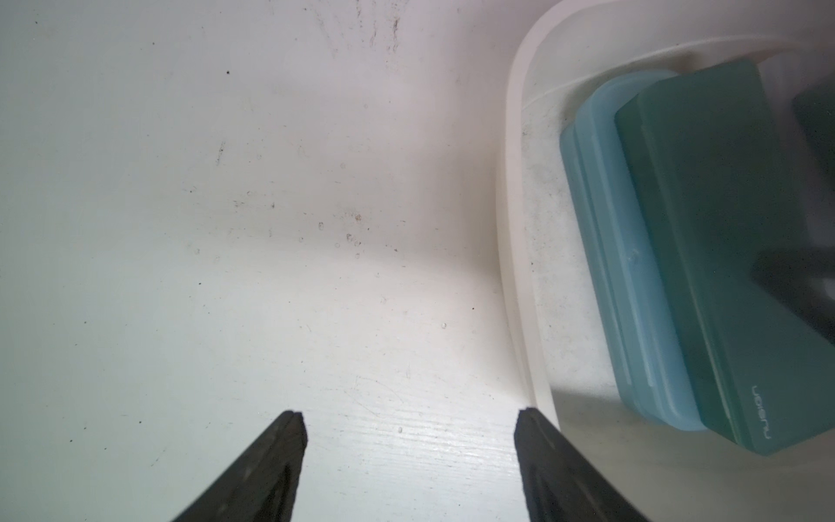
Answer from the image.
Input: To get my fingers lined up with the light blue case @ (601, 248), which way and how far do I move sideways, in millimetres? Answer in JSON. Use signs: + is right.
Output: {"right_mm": 130}
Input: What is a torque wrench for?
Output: It tightens a bolt or nut to a set torque.
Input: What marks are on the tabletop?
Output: It has small dark specks and scuffs scattered across it.
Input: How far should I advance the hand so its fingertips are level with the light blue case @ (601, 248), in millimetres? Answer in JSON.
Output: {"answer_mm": 121}
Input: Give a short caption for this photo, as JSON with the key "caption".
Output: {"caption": "Gripper over a white table beside a bin holding blue and green cases"}
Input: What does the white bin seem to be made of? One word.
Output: Plastic
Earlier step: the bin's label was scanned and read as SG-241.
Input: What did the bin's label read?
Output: The bin's label read SG-241.
